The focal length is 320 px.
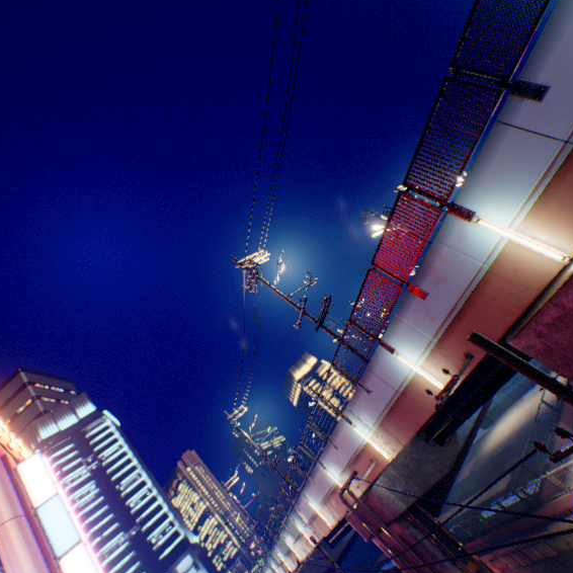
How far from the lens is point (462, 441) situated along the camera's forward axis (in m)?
16.0

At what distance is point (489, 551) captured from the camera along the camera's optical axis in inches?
908

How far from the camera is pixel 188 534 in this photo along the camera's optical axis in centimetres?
6104

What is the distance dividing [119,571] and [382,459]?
67737 mm

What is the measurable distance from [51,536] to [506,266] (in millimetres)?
26856

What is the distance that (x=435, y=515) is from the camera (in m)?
14.7

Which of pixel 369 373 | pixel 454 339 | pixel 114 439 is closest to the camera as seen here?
pixel 454 339

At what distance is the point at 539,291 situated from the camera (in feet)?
23.5

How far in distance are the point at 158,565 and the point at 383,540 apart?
63.1 m

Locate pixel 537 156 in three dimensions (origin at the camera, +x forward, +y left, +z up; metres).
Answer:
(6.23, -4.83, 2.51)

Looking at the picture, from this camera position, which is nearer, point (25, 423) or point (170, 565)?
point (170, 565)

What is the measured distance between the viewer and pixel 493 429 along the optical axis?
40841 mm

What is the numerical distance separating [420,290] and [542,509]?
20.0m

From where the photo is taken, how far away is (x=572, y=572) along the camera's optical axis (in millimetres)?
19358

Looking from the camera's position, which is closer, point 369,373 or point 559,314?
point 559,314

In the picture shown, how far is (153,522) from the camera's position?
61478mm

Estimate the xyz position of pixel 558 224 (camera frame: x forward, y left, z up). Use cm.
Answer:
(647, -542, 124)

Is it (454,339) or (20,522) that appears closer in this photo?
(454,339)

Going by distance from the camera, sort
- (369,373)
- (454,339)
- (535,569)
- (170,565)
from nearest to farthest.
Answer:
1. (454,339)
2. (369,373)
3. (535,569)
4. (170,565)

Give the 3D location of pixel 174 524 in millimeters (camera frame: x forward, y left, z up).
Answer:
(61711, 21192, -45220)

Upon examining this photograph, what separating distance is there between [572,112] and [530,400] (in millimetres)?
40301

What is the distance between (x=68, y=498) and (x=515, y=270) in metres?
83.2

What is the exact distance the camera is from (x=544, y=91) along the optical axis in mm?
5782
